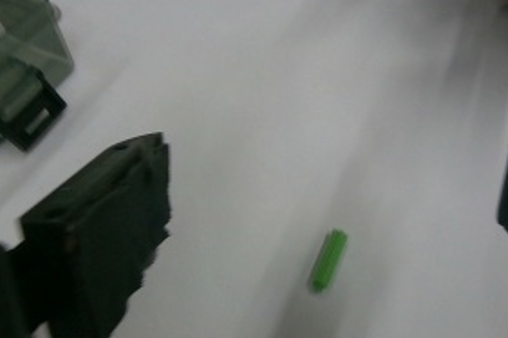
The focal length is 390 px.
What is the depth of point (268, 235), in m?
0.163
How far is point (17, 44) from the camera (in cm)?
14.9
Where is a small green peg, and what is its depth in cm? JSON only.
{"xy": [328, 259], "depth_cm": 15.6}
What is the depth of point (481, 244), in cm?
17.6
